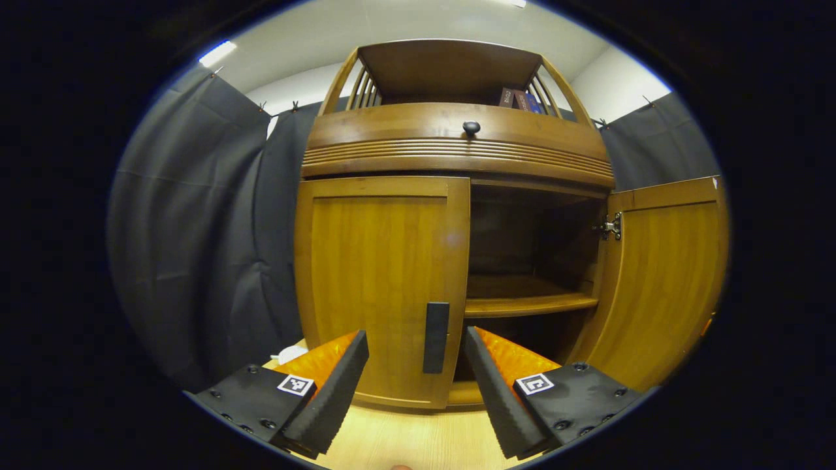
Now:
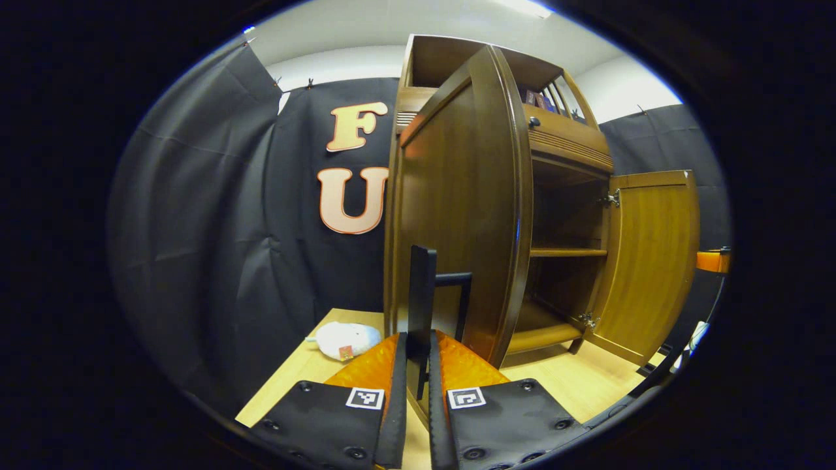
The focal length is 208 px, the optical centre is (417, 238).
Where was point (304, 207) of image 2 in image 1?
[290, 233]
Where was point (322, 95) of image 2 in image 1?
[304, 119]
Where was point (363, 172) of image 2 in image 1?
hidden
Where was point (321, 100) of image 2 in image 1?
[303, 124]
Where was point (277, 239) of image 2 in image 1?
[267, 264]
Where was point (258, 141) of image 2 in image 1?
[247, 169]
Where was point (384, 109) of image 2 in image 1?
hidden
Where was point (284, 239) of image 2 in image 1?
[274, 263]
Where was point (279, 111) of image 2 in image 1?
[268, 136]
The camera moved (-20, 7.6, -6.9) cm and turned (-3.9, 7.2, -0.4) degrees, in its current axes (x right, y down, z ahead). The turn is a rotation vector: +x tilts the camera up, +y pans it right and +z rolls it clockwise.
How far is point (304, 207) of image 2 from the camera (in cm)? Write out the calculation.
Same point in image 1: (290, 233)
Lens distortion: too large to triangulate
Estimated depth ≈ 87.8 cm
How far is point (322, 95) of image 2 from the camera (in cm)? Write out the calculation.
Same point in image 1: (304, 119)
Lens distortion: too large to triangulate
Estimated depth ≈ 82.3 cm
